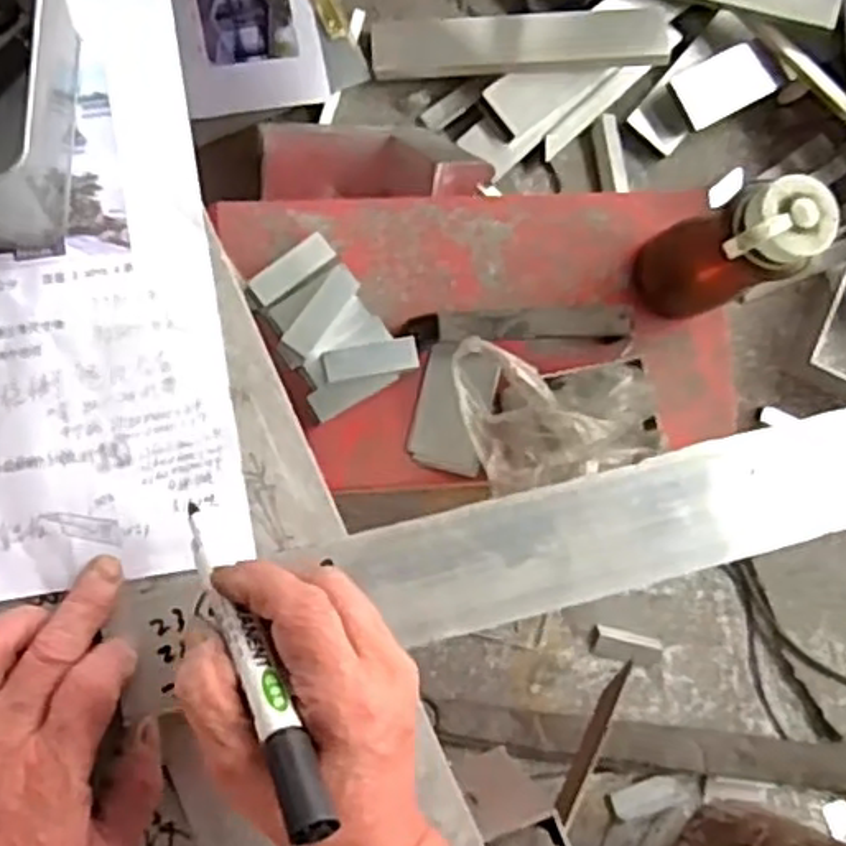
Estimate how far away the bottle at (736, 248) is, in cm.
73.2
